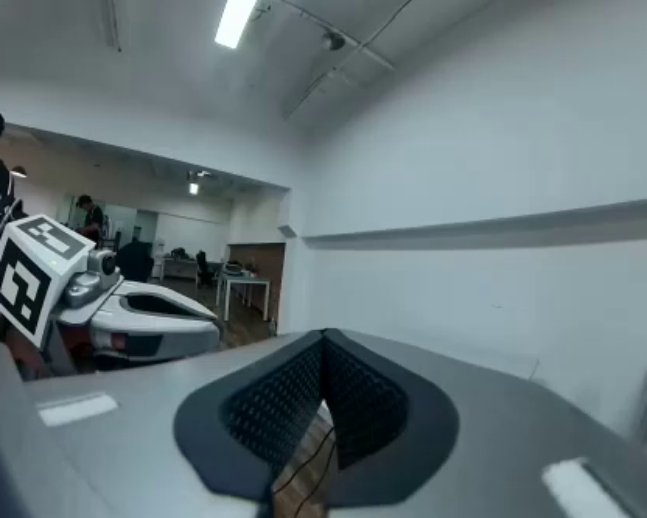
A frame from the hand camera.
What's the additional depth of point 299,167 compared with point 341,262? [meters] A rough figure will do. Something like 0.7 metres.
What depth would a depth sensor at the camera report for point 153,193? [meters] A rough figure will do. That's 5.0 metres.
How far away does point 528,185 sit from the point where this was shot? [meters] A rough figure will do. Depth: 1.0 metres.
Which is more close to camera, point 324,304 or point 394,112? Point 394,112 is in front.
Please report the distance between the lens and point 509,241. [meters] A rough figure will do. Depth: 1.2 metres.
